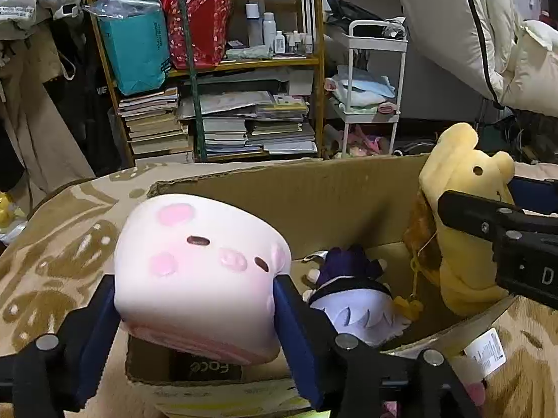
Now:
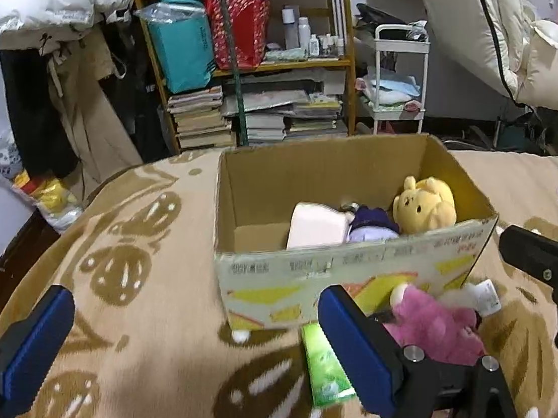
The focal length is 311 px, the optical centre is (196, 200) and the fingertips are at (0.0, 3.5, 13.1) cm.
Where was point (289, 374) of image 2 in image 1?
out of view
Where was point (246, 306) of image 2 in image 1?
[187, 410]
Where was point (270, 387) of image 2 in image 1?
out of view
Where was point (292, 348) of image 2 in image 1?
out of view
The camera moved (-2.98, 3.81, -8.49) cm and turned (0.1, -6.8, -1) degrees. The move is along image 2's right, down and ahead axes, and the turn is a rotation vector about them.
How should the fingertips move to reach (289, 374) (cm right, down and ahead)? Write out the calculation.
In image 1: out of view, so can't triangulate
Depth ≈ 22.8 cm
Right of the camera ≈ 8.0 cm
Down from the camera ≈ 14.9 cm
From the fingertips = (right, down, depth) - fingertips = (8.0, 14.9, 22.8) - (0.0, 3.5, 13.1) = (8.0, 11.4, 9.7) cm
If I closed now, would that point be between the fingertips? no
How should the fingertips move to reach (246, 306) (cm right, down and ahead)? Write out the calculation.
In image 1: (187, 410)
Lens distortion: too large to triangulate
Depth ≈ 23.7 cm
Right of the camera ≈ 4.0 cm
Down from the camera ≈ 8.5 cm
From the fingertips = (right, down, depth) - fingertips = (4.0, 8.5, 23.7) - (0.0, 3.5, 13.1) = (4.0, 5.0, 10.6) cm
If I closed now, would that point be between the fingertips? no
